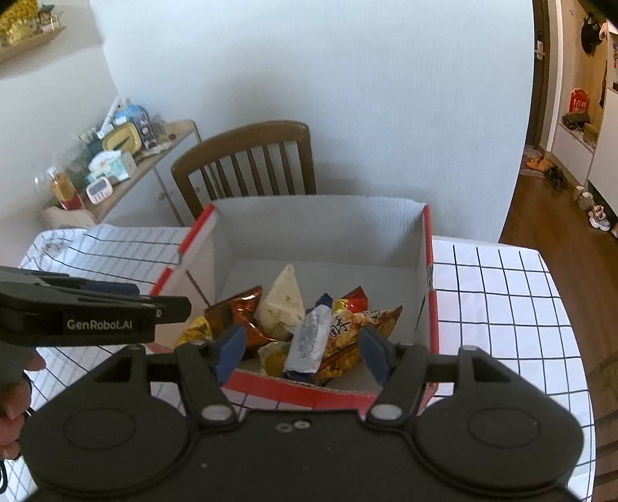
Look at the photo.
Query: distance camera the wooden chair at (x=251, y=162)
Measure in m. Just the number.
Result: 0.914
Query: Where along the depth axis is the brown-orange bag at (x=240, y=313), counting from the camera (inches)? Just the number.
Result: 12.3
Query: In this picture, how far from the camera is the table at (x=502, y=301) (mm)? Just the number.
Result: 309
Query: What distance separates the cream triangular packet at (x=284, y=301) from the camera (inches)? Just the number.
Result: 12.5
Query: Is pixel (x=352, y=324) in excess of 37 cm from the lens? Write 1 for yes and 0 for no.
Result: 0
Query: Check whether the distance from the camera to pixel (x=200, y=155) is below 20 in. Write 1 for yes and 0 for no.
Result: 0
